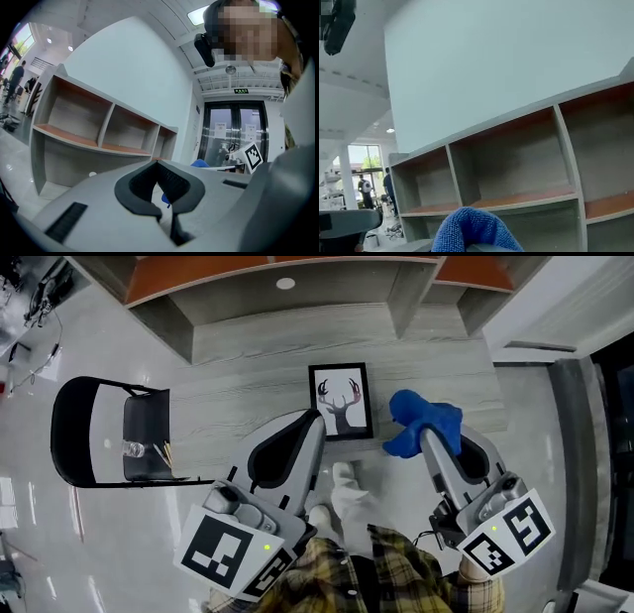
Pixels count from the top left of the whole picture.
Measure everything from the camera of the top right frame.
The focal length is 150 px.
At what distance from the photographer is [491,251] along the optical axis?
0.233ft

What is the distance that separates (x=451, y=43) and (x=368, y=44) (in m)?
1.526

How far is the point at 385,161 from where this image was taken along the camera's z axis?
3383mm

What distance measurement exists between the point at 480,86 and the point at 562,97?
31.2 centimetres

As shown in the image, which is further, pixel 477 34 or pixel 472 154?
pixel 477 34

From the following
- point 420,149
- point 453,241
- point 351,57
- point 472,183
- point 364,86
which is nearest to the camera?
point 453,241

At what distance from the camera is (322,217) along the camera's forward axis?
0.098 meters

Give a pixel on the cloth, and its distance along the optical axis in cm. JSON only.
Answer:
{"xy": [467, 239], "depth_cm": 8.2}

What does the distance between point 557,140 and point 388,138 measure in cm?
402.0

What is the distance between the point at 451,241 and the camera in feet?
0.231

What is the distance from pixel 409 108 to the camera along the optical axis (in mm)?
721

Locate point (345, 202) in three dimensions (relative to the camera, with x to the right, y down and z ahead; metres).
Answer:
(-3.072, 1.702, 2.460)

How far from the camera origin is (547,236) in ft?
1.295

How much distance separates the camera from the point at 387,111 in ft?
8.083

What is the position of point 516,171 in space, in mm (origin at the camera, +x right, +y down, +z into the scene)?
(132, 144, 477)

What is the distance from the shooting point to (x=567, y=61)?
0.473m

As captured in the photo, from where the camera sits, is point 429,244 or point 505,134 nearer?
point 429,244

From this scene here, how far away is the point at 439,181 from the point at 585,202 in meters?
0.531
